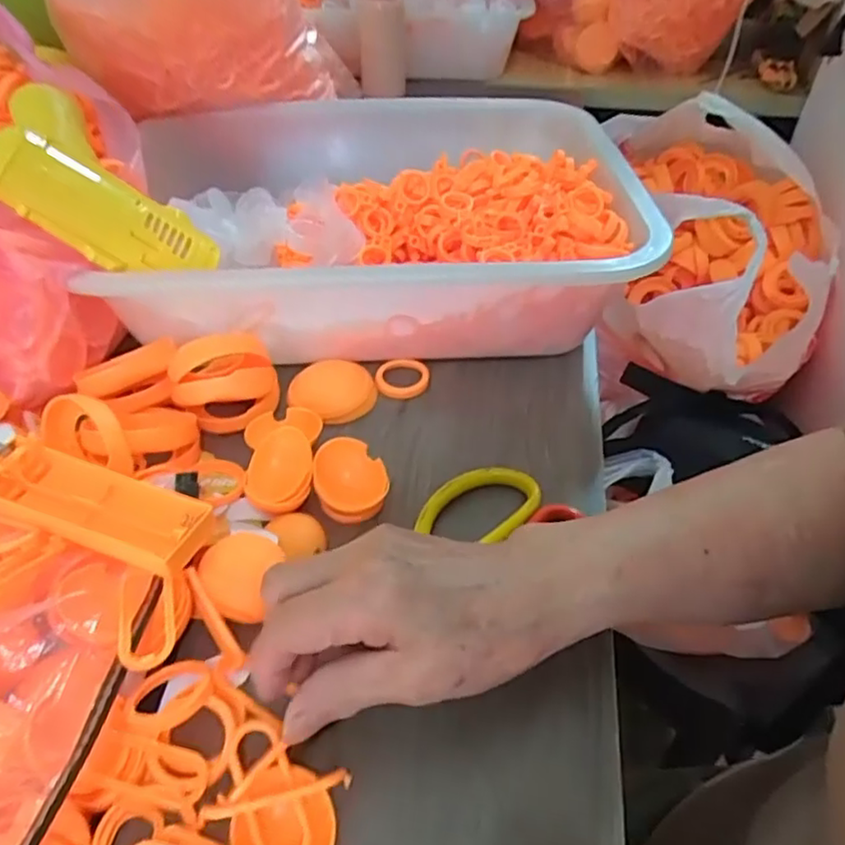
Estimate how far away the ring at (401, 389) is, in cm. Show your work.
Edge pixels: (374, 379), (430, 379)
Actual size ~ 3.7 cm
Size in pixels = 430 - 374 = 56 px
Focal length ~ 650 px
Depth = focal length * actual size / size in pixels = 650 * 3.7 / 56 = 42.9 cm
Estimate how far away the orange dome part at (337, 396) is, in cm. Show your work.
Edge pixels: (286, 393), (377, 393)
Actual size ~ 5.8 cm
Size in pixels = 377 - 286 = 91 px
Depth = focal length * actual size / size in pixels = 650 * 5.8 / 91 = 41.4 cm
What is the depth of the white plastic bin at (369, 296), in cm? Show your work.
Edge pixels: (80, 273), (647, 273)
Actual size ~ 43.2 cm
Size in pixels = 647 - 80 = 567 px
Depth = focal length * actual size / size in pixels = 650 * 43.2 / 567 = 49.5 cm
